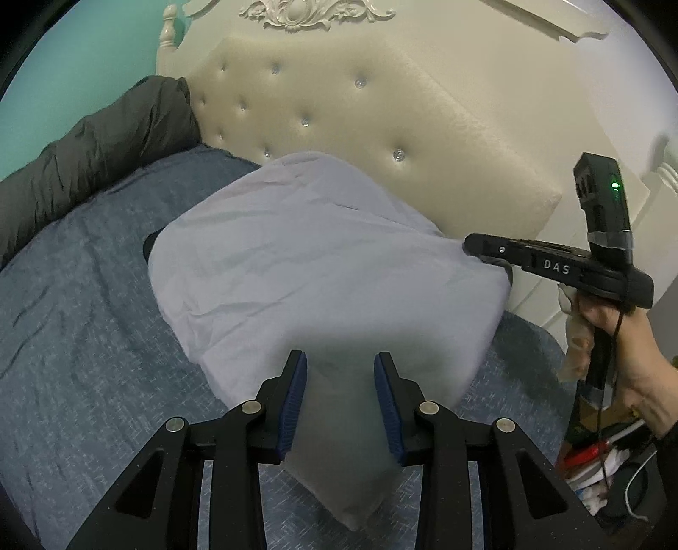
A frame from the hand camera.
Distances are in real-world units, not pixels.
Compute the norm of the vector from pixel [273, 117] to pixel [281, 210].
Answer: roughly 35.3 cm
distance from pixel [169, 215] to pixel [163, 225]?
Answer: roughly 3.1 cm
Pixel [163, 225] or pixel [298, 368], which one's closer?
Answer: pixel [298, 368]
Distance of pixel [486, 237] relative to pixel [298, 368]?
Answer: roughly 19.0 cm
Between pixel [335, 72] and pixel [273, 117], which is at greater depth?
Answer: pixel [273, 117]
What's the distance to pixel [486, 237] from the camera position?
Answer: roughly 19.9 cm
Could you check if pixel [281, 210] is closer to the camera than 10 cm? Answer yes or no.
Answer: no
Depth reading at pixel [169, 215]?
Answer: roughly 41.7 cm
